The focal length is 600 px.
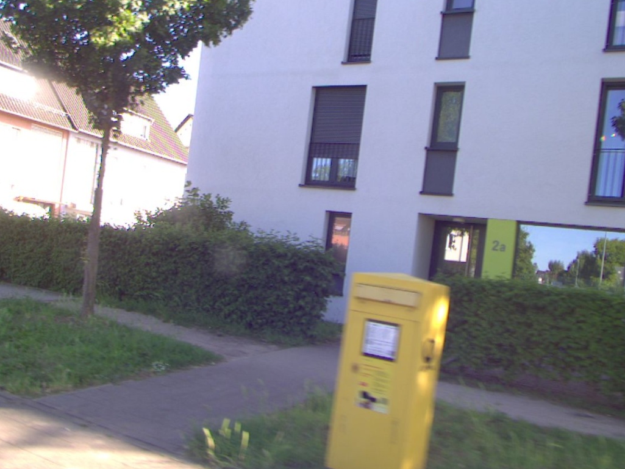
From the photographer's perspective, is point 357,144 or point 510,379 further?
point 357,144

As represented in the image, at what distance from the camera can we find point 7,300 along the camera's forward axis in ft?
30.7

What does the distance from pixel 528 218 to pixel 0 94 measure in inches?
1125

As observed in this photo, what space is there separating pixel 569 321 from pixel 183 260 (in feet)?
21.0

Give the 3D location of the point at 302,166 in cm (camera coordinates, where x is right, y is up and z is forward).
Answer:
(-25, 157, 1460)

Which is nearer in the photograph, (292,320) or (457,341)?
(457,341)

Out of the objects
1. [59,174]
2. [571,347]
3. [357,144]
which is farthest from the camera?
[59,174]

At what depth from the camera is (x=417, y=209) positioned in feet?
43.2

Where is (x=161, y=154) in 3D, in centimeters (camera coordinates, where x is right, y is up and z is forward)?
(-1020, 517, 4073)

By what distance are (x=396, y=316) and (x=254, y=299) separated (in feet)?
21.2

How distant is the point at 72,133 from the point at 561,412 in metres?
33.2

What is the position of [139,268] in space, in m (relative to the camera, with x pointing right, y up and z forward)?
(-3.24, -0.62, 11.19)

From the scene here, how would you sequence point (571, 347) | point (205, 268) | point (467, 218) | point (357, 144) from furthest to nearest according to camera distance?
point (357, 144) → point (467, 218) → point (205, 268) → point (571, 347)

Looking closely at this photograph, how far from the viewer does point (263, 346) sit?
29.6 ft

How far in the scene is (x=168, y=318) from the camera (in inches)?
395

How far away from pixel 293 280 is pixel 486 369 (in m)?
3.12

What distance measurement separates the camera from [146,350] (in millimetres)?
6761

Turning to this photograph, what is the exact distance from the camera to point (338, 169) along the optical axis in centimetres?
1443

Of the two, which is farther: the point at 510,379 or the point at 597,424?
the point at 510,379

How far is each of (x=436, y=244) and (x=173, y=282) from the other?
21.1ft

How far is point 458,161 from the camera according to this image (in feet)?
42.1

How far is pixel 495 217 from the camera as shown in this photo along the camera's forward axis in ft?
40.7

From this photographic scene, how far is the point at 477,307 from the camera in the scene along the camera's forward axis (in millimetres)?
7997
